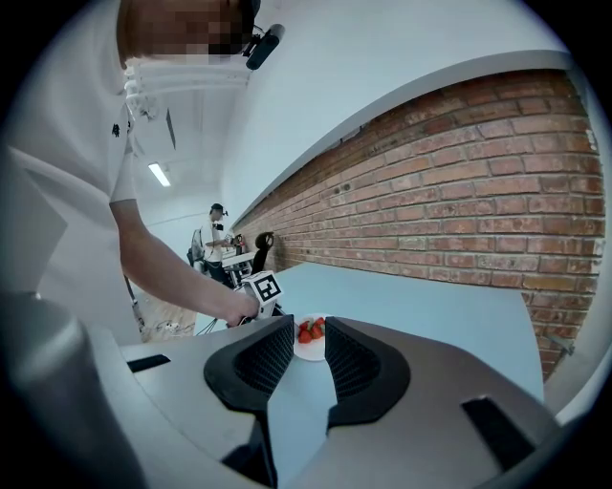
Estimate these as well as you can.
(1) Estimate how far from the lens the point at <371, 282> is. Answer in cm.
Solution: 58.7 cm
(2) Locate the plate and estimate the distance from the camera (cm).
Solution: <308, 354>, 29.3 cm
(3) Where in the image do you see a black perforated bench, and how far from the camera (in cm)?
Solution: I don't see any black perforated bench in this image.
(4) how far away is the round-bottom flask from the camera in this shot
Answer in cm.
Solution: I don't see the round-bottom flask anywhere in the frame.
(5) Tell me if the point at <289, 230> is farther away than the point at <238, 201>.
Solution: No
